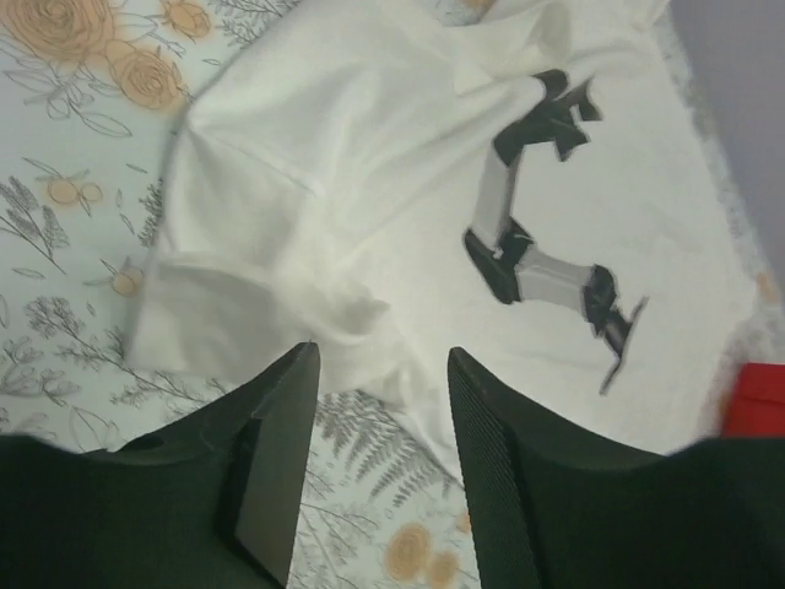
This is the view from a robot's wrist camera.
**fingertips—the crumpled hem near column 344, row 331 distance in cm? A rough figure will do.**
14

